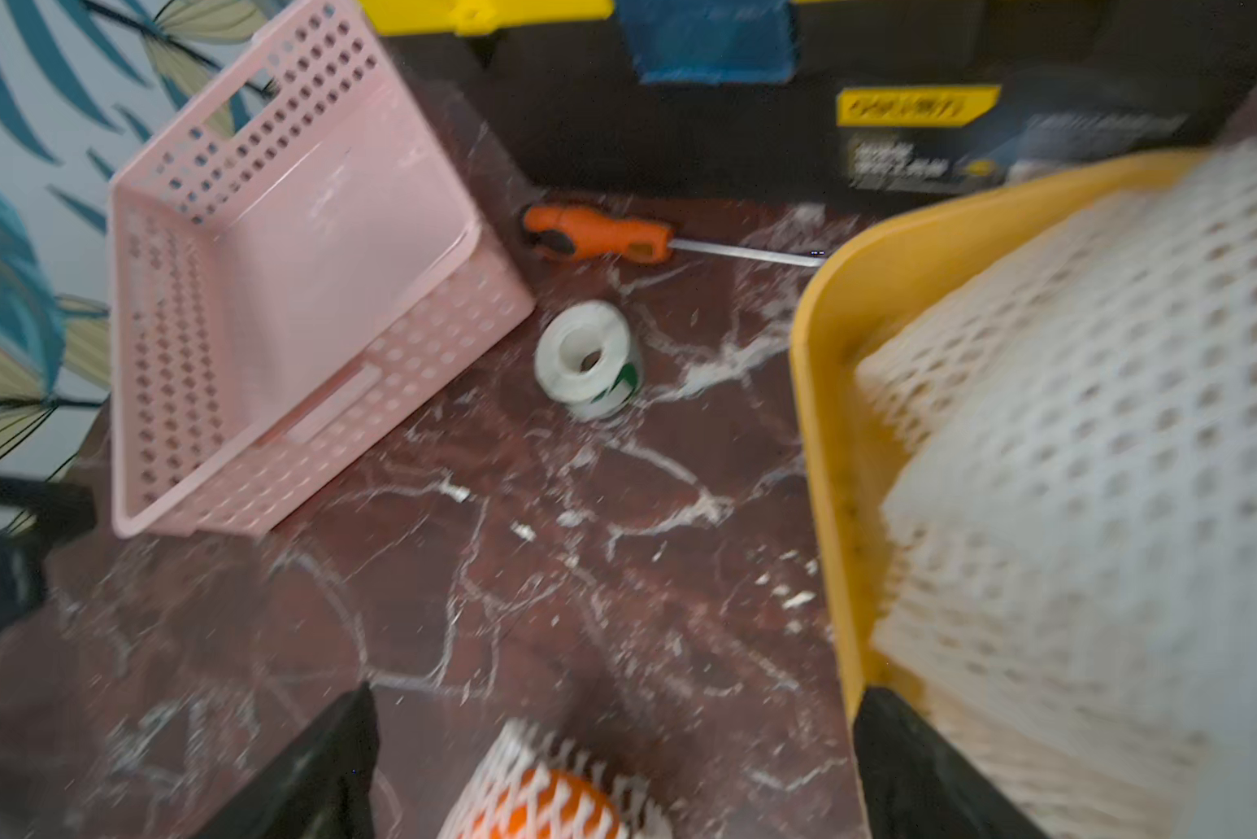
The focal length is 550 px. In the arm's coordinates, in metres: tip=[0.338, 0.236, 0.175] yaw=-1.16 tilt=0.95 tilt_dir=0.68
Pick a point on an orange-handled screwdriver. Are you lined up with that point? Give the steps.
Orange-handled screwdriver: pixel (573, 233)
Spot straight below the gripper: (748, 693)
Error right in the picture ≈ -0.075 m
Error up in the picture ≈ 0.227 m
Picture right, in the arm's axes = (cos(yaw), sin(yaw)) = (cos(-1.16), sin(-1.16)) = (0.399, -0.917)
Picture up, in the arm's axes = (-sin(yaw), cos(yaw)) = (0.917, 0.399)
Move = error right · picture right + error up · picture up = -0.075 · (0.399, -0.917) + 0.227 · (0.917, 0.399) = (0.178, 0.159) m
Target = tip + move = (0.338, 0.236) + (0.178, 0.159) = (0.516, 0.395) m
Distance to move = √(0.178² + 0.159²) = 0.239 m
Lined up (within 0.02 m)? 0.239 ≥ 0.02, so no
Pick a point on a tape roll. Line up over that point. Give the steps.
Tape roll: pixel (585, 358)
Spot straight below the gripper: (748, 693)
Error right in the picture ≈ -0.070 m
Error up in the picture ≈ 0.154 m
Picture right, in the arm's axes = (cos(yaw), sin(yaw)) = (cos(-1.16), sin(-1.16)) = (0.399, -0.917)
Picture up, in the arm's axes = (-sin(yaw), cos(yaw)) = (0.917, 0.399)
Move = error right · picture right + error up · picture up = -0.070 · (0.399, -0.917) + 0.154 · (0.917, 0.399) = (0.113, 0.126) m
Target = tip + move = (0.338, 0.236) + (0.113, 0.126) = (0.451, 0.362) m
Distance to move = √(0.113² + 0.126²) = 0.169 m
Lined up to begin with (within 0.02 m)? 0.169 ≥ 0.02, so no
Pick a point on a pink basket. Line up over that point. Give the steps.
Pink basket: pixel (313, 277)
Spot straight below the gripper: (748, 693)
Error right in the picture ≈ -0.317 m
Error up in the picture ≈ 0.277 m
Picture right, in the arm's axes = (cos(yaw), sin(yaw)) = (cos(-1.16), sin(-1.16)) = (0.399, -0.917)
Picture up, in the arm's axes = (-sin(yaw), cos(yaw)) = (0.917, 0.399)
Move = error right · picture right + error up · picture up = -0.317 · (0.399, -0.917) + 0.277 · (0.917, 0.399) = (0.128, 0.401) m
Target = tip + move = (0.338, 0.236) + (0.128, 0.401) = (0.466, 0.637) m
Distance to move = √(0.128² + 0.401²) = 0.421 m
Lined up to begin with (within 0.02 m)? 0.421 ≥ 0.02, so no
